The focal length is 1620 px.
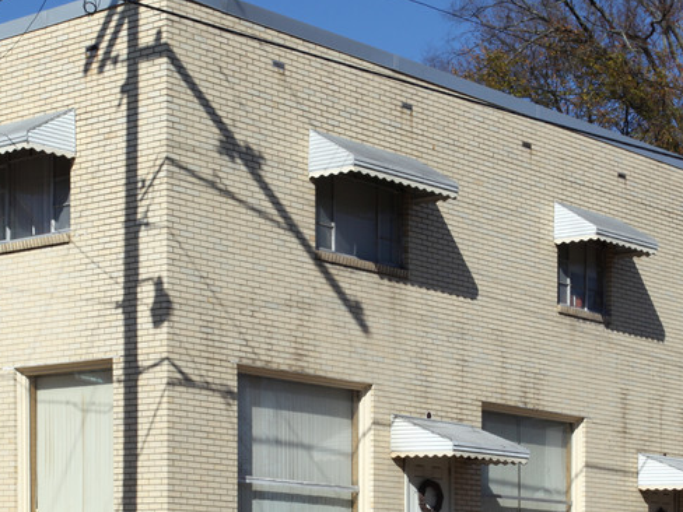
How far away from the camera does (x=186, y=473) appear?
57.1 ft

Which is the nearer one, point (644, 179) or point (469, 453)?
point (469, 453)

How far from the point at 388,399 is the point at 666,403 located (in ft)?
21.4

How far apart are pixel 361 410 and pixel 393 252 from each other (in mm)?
2095

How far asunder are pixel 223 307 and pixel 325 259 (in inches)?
71.5

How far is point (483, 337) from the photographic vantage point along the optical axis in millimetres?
21538

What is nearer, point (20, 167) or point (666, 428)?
point (20, 167)

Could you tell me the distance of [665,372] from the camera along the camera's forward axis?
977 inches

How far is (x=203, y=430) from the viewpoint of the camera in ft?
57.9

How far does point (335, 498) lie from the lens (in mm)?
19421

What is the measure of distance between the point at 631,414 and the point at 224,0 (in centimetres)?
948

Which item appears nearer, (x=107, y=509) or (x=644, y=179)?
(x=107, y=509)

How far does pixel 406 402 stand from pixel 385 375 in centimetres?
53

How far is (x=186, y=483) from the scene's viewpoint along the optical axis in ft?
57.0

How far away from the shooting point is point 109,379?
59.8 ft

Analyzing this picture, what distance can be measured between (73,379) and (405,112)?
18.2 feet

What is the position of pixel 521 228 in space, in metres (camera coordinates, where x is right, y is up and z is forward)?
(2.47, 0.37, 22.33)

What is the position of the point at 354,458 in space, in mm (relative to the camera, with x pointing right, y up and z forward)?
(163, -2483, 19800)

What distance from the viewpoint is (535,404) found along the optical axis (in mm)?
22197

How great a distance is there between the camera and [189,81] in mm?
17990

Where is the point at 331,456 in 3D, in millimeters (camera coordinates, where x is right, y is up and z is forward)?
(-127, -2427, 19482)
